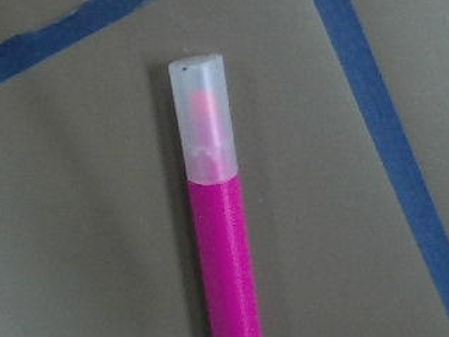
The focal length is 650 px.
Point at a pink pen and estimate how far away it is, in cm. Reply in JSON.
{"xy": [198, 76], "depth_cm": 18.3}
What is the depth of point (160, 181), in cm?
20.1
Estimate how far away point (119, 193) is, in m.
0.20
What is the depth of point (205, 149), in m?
0.19
